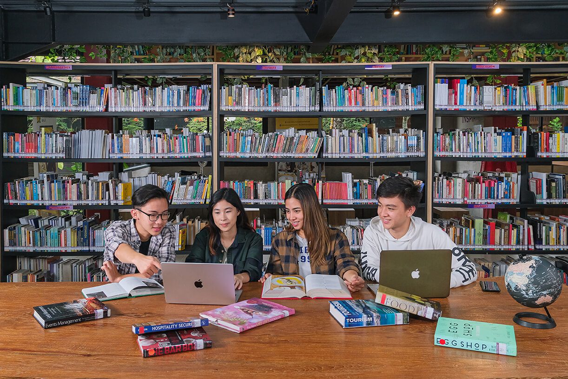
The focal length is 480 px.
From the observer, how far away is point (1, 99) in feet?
15.4

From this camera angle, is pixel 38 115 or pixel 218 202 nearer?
pixel 218 202

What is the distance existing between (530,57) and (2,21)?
5.69 meters

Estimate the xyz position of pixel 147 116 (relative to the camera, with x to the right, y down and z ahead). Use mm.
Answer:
(-1362, -724, 4762)

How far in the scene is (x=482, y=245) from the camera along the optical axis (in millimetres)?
4863

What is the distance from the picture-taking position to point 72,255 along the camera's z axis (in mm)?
4832

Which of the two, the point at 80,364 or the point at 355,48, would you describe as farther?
the point at 355,48

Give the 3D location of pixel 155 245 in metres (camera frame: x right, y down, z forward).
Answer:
(-0.80, 0.35, 2.97)

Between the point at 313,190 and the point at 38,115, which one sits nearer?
the point at 313,190

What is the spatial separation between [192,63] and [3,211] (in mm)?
2396

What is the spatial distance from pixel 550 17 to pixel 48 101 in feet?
17.0

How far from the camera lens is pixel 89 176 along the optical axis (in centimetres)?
511

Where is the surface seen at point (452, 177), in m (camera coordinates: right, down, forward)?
(1.71, -0.12, 4.87)

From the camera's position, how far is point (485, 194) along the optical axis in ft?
15.9

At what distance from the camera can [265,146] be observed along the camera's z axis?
4801 mm

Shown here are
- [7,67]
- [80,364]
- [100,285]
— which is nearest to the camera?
[80,364]

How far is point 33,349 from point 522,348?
182 centimetres

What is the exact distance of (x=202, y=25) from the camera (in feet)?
16.4

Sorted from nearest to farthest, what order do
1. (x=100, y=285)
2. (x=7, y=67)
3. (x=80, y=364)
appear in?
(x=80, y=364)
(x=100, y=285)
(x=7, y=67)

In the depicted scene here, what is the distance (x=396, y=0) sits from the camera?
182 inches

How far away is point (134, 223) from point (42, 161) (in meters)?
2.41

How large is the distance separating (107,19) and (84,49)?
602mm

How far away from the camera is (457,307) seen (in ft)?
7.30
